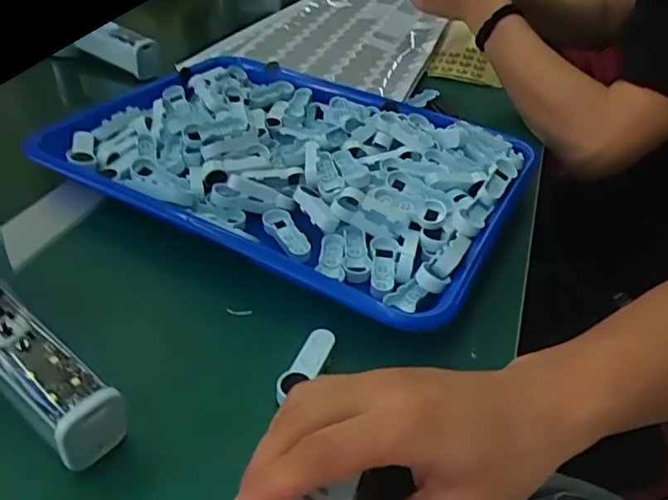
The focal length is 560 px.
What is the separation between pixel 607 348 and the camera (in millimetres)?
254

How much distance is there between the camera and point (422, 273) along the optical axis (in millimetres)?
332

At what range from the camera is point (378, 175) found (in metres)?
0.42

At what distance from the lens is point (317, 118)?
49.5cm

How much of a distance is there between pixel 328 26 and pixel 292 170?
1.139 feet

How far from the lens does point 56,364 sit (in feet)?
0.81

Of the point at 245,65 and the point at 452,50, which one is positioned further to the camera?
the point at 452,50

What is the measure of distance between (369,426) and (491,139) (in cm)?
31.9

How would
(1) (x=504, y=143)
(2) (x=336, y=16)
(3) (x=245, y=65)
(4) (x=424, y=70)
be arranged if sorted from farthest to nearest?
(2) (x=336, y=16), (4) (x=424, y=70), (3) (x=245, y=65), (1) (x=504, y=143)

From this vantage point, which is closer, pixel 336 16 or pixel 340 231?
pixel 340 231

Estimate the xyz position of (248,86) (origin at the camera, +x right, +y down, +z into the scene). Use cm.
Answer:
(-7.9, -15.2, 52.2)

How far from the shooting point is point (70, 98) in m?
0.62

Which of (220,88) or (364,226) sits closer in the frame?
(364,226)

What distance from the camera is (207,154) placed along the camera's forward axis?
0.40 meters

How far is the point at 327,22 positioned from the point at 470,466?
60.4 centimetres

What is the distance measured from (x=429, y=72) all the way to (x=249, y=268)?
0.41 meters

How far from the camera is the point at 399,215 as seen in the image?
14.77 inches

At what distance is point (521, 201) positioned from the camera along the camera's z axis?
0.43m

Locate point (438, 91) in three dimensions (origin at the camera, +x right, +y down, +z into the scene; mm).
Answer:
(109, -167, 592)

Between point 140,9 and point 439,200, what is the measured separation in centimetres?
70.4

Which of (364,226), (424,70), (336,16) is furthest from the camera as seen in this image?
(336,16)

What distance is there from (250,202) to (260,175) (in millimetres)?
25

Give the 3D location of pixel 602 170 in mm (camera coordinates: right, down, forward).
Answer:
(247, -73, 518)
